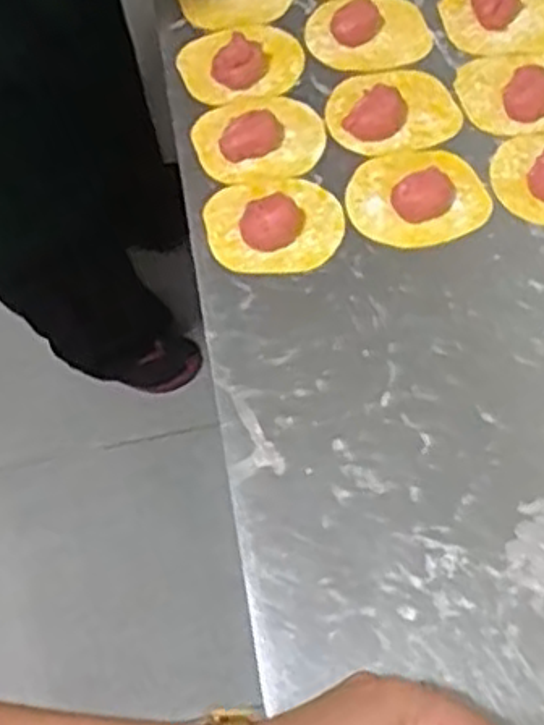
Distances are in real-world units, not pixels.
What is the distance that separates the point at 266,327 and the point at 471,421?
0.437 ft

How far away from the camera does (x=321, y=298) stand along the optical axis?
1.877 ft

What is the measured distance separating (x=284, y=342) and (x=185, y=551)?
859mm

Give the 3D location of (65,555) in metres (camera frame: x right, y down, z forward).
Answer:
(-0.292, 0.272, 1.364)

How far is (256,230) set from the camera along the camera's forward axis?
1.934ft

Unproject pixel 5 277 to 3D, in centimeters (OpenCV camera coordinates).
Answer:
(-36.7, -11.8, 130.1)

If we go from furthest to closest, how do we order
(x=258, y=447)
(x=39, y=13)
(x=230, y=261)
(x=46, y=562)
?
(x=46, y=562) → (x=39, y=13) → (x=230, y=261) → (x=258, y=447)

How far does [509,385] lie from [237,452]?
15.9 cm

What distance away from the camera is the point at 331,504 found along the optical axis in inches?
20.38

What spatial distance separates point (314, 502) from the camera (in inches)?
20.40

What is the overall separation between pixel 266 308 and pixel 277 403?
0.07m

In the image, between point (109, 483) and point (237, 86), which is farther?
point (109, 483)

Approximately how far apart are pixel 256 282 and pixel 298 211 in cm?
5.4

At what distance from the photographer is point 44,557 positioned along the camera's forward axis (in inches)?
53.60

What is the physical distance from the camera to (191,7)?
70.0 centimetres

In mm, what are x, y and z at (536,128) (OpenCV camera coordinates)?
(173, -153, 607)

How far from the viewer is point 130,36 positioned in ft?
3.34

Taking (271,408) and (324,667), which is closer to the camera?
(324,667)

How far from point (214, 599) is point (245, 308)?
33.35 inches

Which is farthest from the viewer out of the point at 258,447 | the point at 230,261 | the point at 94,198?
the point at 94,198

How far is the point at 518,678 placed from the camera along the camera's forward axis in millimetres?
471

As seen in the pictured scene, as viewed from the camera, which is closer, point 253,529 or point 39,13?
point 253,529

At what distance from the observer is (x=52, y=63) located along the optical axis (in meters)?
1.00
